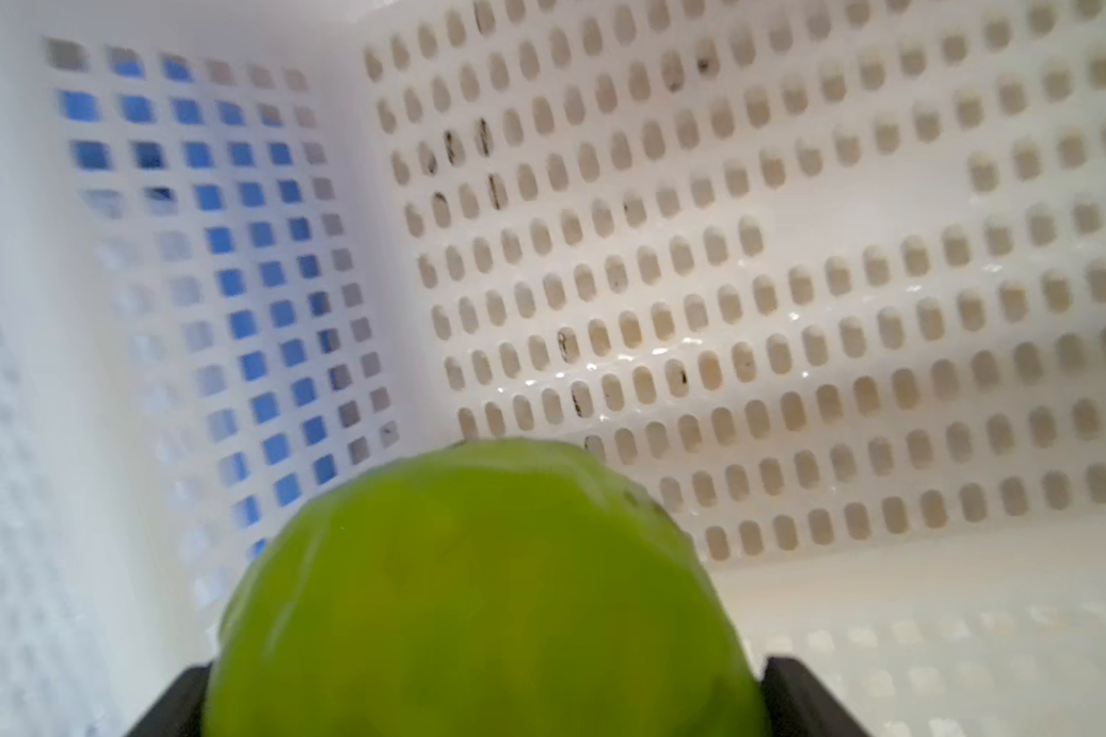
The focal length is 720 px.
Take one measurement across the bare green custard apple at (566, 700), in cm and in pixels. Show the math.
True size ≈ 6.1 cm
Edge pixels: (207, 700), (760, 700)
Apparent size = 760 - 207 = 553 px
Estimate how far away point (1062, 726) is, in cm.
19.7
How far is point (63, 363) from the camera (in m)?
0.149
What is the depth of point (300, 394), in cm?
18.9
